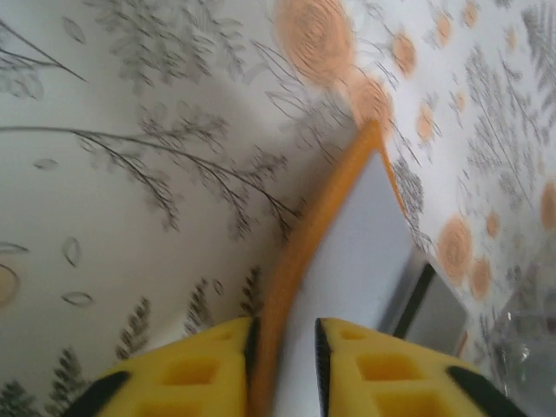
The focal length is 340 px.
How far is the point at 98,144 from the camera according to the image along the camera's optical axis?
0.087m

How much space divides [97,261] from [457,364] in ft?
0.283

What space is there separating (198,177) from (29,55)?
0.162 feet

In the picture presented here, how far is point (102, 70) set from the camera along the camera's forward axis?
8.7cm

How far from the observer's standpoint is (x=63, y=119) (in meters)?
0.082

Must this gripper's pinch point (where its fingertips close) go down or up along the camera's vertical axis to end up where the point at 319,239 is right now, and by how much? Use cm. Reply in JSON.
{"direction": "up", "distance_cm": 2.4}

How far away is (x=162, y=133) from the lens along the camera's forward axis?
96 mm

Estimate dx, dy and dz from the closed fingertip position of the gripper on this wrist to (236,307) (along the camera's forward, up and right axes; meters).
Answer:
(0.019, 0.001, -0.017)

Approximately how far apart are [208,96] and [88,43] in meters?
0.034

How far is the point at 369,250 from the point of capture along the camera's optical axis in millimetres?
131

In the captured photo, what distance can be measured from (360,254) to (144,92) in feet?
0.296

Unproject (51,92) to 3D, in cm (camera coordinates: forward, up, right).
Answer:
(8.0, 2.8, -5.5)

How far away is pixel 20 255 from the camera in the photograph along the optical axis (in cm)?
7.8

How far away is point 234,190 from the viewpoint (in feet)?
0.364

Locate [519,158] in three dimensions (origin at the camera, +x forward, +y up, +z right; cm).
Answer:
(25.6, 3.9, 18.2)

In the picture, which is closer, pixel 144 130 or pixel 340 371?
pixel 340 371

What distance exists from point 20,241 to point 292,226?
0.265 feet

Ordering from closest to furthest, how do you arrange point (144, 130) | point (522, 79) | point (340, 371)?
point (340, 371), point (144, 130), point (522, 79)

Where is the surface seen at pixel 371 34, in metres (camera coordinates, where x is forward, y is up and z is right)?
(0.149, 0.077, 0.040)

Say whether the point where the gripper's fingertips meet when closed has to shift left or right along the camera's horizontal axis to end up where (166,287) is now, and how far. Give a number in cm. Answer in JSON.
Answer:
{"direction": "left", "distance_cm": 3.5}

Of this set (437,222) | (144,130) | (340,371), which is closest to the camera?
(340,371)

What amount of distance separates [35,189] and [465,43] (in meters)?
0.227

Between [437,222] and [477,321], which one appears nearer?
[437,222]

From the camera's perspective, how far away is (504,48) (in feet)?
0.762

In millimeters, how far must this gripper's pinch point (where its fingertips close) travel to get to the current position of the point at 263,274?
29

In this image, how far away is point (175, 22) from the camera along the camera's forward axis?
0.098m

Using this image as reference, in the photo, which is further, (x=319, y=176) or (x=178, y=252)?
(x=319, y=176)
